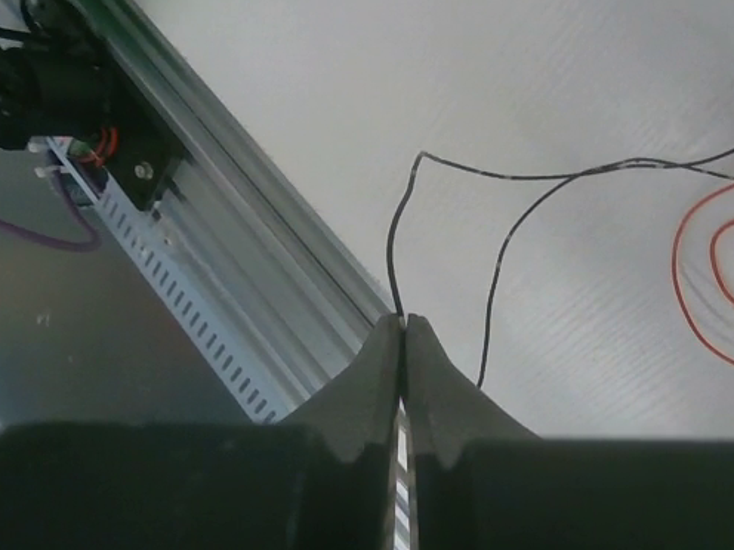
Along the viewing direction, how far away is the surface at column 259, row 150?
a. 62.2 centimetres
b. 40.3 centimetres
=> b.
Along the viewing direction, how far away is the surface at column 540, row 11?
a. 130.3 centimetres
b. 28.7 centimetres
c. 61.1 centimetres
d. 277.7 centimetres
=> b.
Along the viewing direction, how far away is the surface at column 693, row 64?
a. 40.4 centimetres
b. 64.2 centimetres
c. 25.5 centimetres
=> c.
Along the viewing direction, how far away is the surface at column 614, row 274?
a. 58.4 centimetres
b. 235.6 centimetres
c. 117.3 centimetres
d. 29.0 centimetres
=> d.
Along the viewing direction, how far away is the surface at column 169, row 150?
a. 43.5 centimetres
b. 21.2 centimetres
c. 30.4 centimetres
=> a.
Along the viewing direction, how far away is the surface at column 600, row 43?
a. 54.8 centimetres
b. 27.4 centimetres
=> b.
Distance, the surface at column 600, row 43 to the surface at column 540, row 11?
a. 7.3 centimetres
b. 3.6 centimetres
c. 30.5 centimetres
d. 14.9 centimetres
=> b.
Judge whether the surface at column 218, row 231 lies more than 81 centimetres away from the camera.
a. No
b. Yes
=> a.
